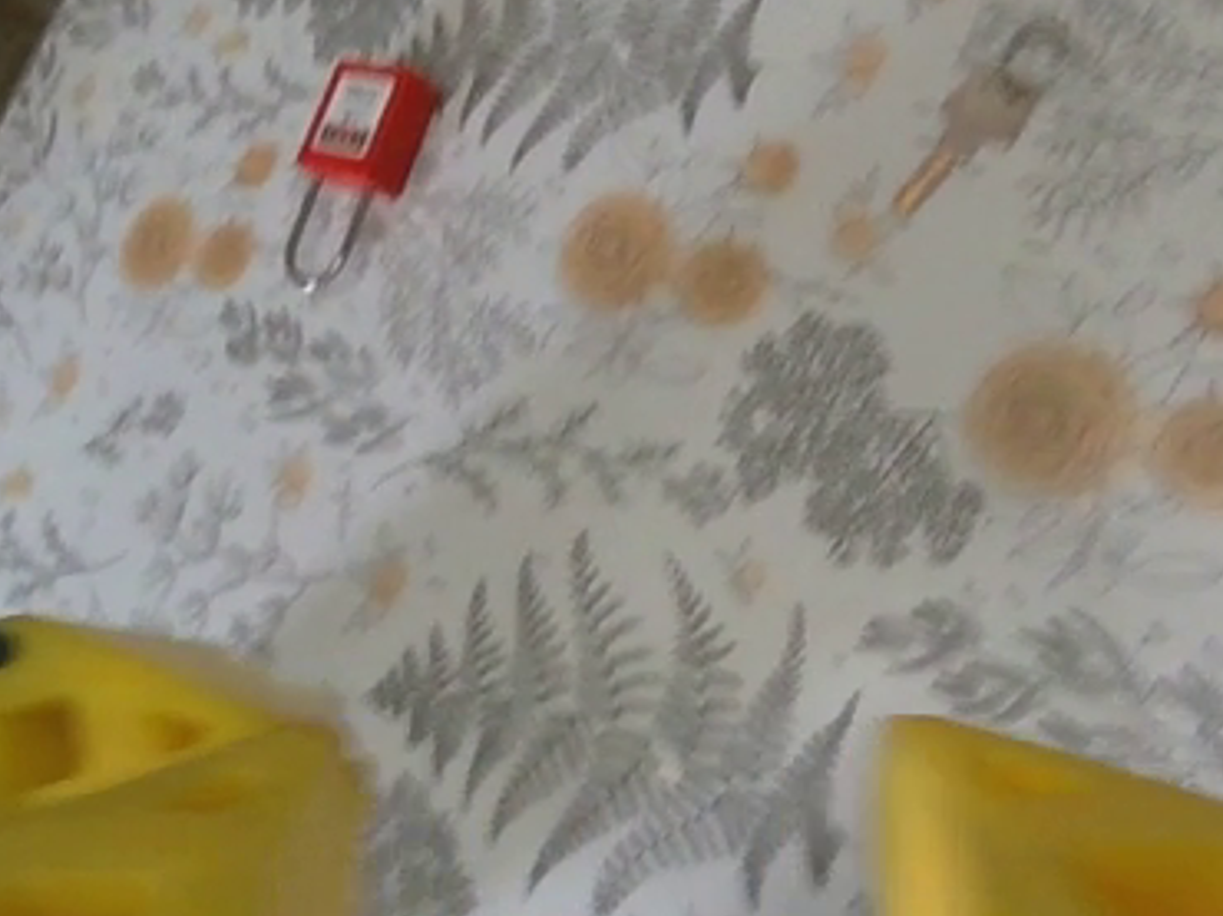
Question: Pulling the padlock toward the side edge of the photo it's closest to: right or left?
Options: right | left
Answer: left

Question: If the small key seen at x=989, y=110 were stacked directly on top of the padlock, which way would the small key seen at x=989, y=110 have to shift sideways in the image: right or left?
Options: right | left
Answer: left

